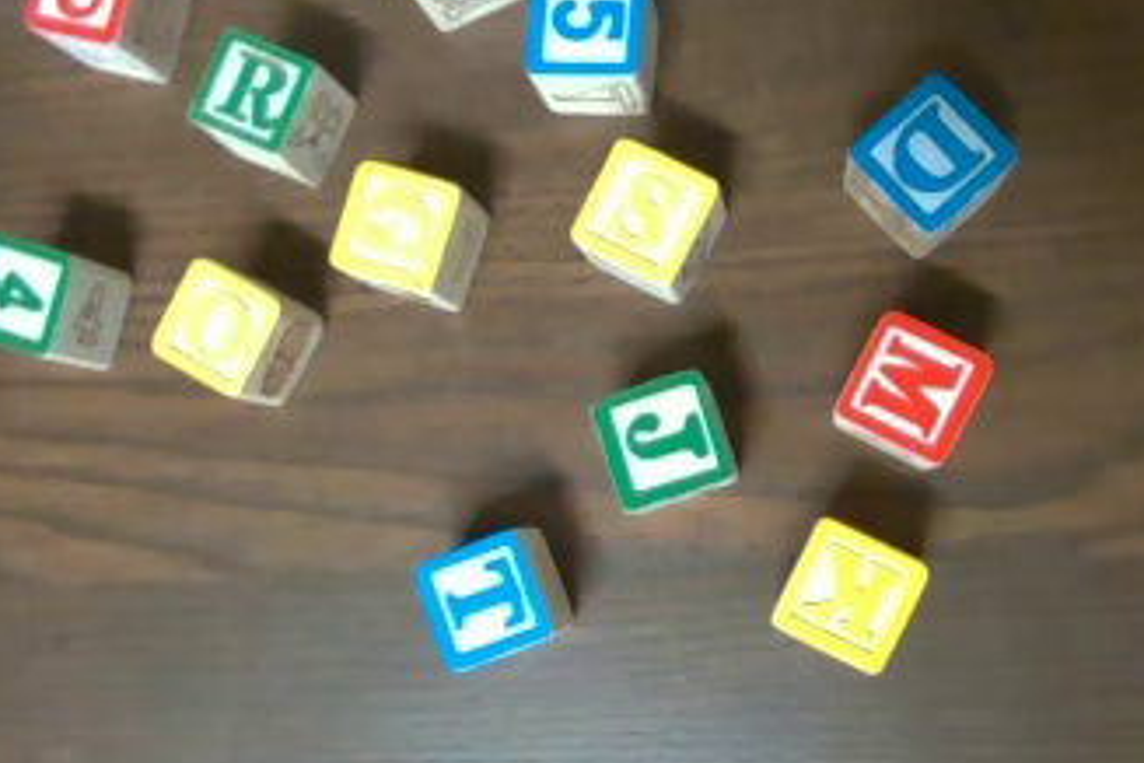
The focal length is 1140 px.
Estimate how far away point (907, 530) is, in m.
0.310
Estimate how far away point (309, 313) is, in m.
0.329
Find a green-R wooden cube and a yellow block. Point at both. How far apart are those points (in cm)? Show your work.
Green-R wooden cube: pixel (274, 110), depth ~ 30.9 cm
Yellow block: pixel (851, 596), depth ~ 28.2 cm
Difference in the image plane ~ 20.0 cm
Depth difference = 30.9 - 28.2 = 2.7 cm
Straight-line distance = sqrt(difference in the image plane**2 + depth difference**2) = sqrt(20.0**2 + 2.7**2) = 20.2 cm
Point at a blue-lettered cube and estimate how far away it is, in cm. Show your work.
Position in the image: (495, 596)
Edge pixels: (432, 621), (556, 574)
Apparent span = sqrt((556 - 432)**2 + (621 - 574)**2) = 133 px
Actual span ~ 3.5 cm
Distance = focal length * actual span / apparent span = 1140 * 3.5 / 133 = 30.0 cm
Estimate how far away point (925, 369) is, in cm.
28.0
